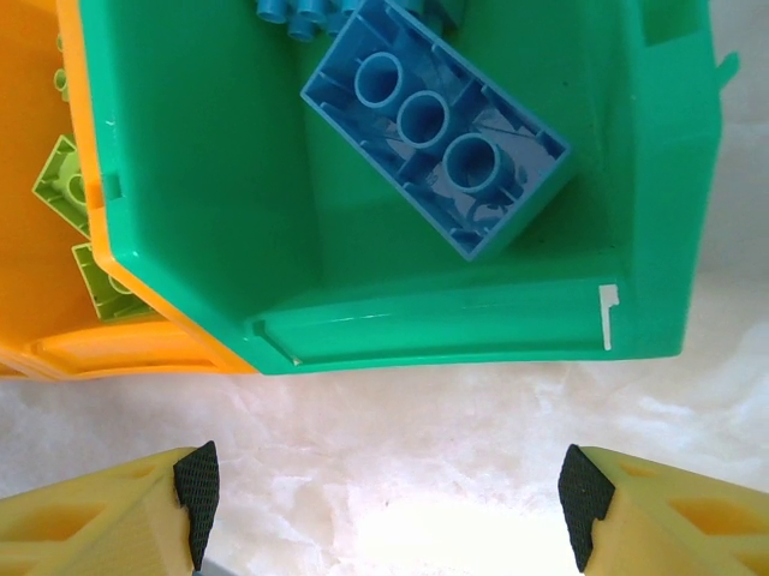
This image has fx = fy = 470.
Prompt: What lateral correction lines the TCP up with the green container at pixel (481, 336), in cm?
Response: That's 2.4 centimetres to the right.

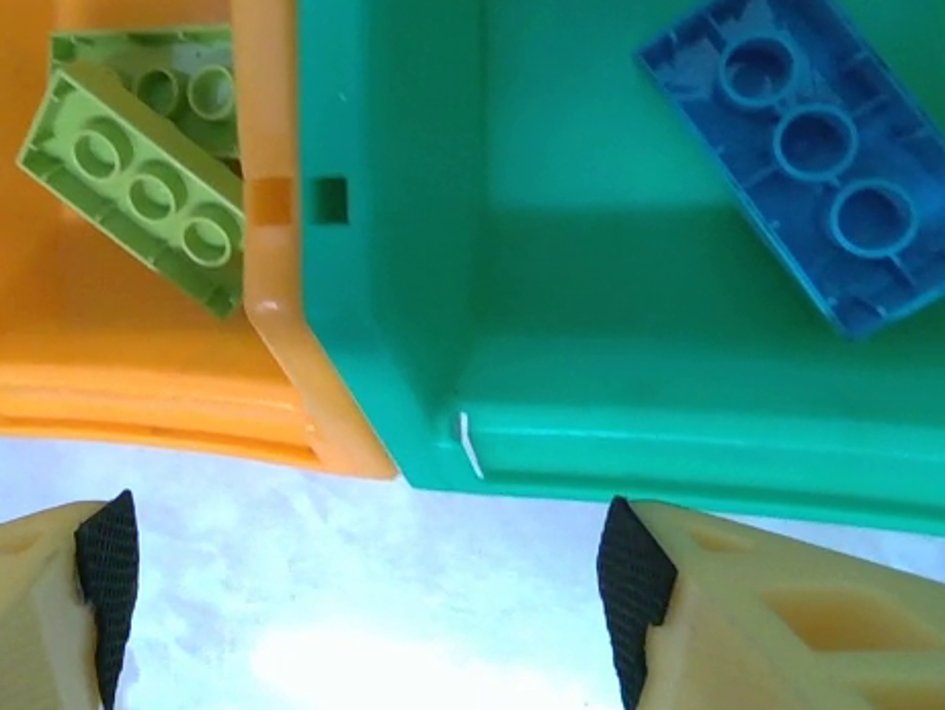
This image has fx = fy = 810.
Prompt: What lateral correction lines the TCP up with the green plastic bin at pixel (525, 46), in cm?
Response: That's 3.6 centimetres to the right.

